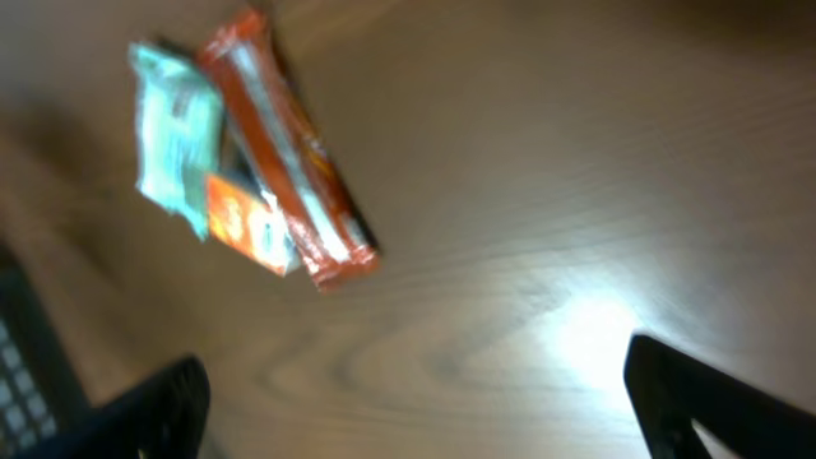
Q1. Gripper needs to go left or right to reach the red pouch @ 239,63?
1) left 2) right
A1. 1

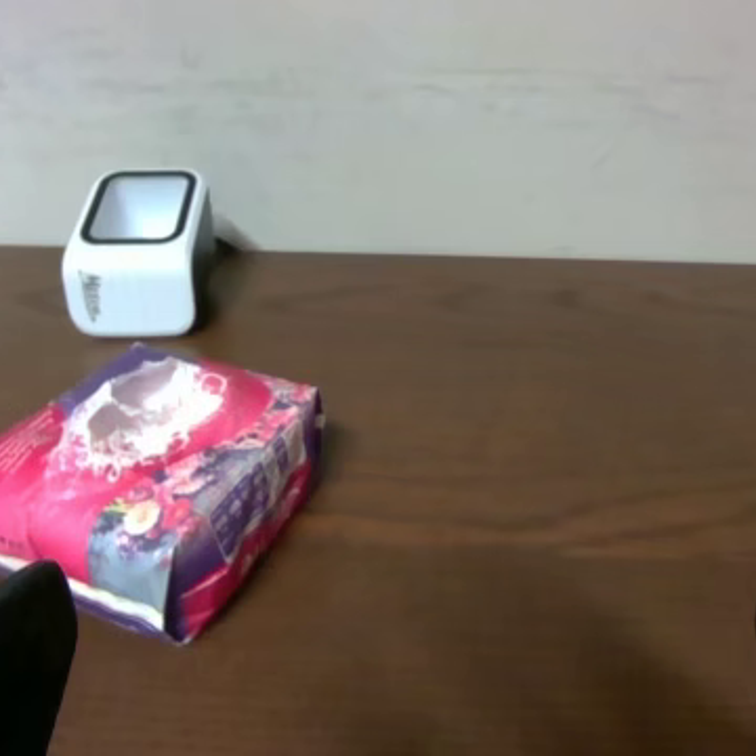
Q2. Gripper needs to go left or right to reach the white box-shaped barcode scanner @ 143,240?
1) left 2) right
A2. 1

